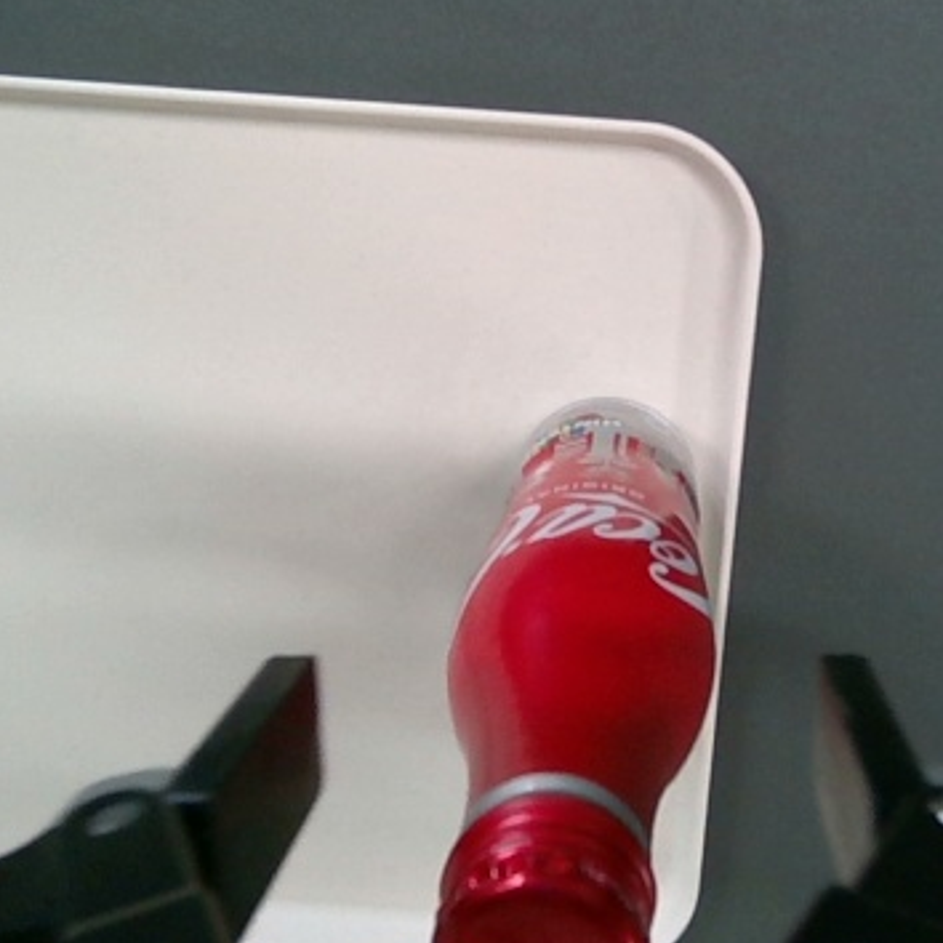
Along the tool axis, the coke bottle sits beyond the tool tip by 0.7 cm.
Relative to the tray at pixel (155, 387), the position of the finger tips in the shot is lower.
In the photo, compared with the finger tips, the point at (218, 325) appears higher.
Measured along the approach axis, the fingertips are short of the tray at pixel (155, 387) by 14.0 cm.
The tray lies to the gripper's left.
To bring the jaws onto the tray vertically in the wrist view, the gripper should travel 2.1 cm up.
